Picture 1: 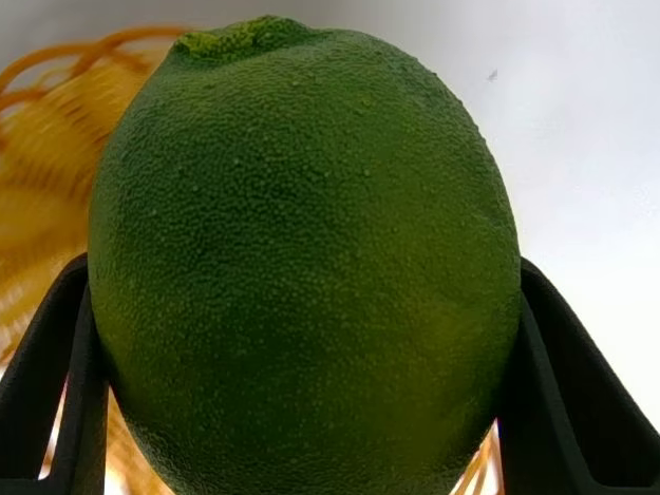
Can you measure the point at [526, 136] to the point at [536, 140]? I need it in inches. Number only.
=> 0.2
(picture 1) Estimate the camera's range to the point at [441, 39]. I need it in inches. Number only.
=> 9.2
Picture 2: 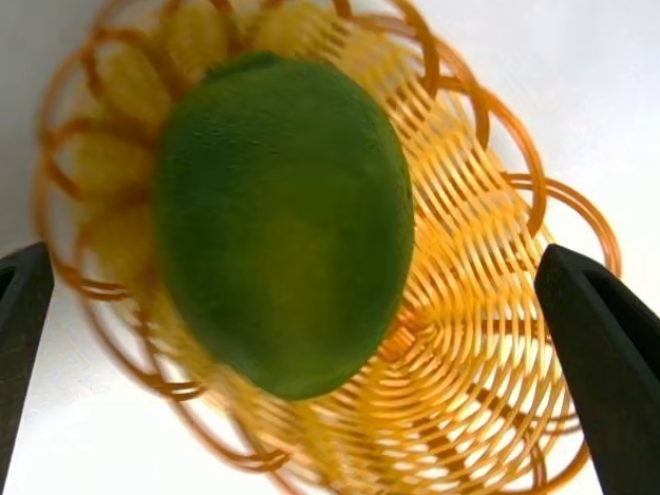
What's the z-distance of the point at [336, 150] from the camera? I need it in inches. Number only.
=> 6.3
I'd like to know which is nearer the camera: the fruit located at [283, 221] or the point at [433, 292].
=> fruit located at [283, 221]
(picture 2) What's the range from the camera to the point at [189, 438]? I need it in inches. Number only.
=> 9.3
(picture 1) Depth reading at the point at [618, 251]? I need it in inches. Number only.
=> 10.8
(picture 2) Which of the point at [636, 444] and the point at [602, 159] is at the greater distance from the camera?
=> point at [602, 159]
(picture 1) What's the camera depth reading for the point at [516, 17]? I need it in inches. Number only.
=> 9.5
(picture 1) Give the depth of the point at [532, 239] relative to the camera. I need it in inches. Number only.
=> 10.3
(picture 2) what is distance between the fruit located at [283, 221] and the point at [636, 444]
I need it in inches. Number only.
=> 3.3
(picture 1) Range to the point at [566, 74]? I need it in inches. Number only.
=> 9.9
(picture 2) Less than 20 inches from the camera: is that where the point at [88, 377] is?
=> Yes.
